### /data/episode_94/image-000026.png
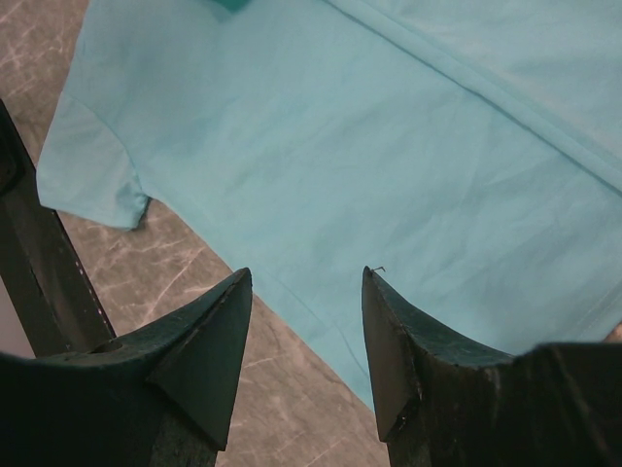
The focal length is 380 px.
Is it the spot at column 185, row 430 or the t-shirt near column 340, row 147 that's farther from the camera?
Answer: The t-shirt near column 340, row 147.
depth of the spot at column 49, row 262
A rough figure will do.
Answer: About 44 cm.
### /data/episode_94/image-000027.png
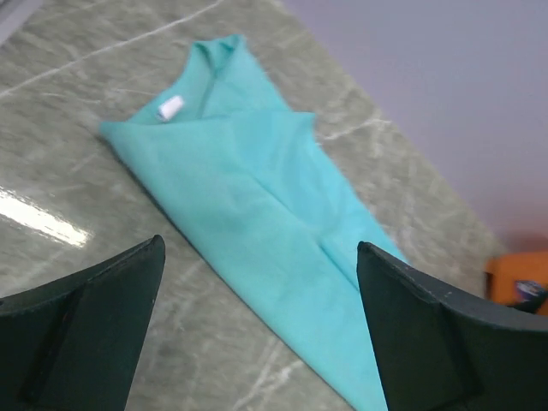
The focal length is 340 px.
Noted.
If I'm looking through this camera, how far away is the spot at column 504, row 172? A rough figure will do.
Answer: About 61 cm.
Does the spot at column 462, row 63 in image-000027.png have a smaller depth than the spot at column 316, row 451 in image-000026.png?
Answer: No.
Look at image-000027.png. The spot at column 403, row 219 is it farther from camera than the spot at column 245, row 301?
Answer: Yes.
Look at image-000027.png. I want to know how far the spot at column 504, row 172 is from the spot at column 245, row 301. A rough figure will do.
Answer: About 54 cm.
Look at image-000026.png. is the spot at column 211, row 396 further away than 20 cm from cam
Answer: No.
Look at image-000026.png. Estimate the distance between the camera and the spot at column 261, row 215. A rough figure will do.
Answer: About 34 cm.
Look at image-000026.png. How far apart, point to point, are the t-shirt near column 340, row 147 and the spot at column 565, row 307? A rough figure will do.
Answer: About 20 cm.
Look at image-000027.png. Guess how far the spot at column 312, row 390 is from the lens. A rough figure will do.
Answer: About 41 cm.
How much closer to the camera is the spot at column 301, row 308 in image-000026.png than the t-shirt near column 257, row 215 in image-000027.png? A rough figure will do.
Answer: 6 cm.
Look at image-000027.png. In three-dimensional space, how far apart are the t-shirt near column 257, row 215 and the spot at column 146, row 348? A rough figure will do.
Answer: About 17 cm.
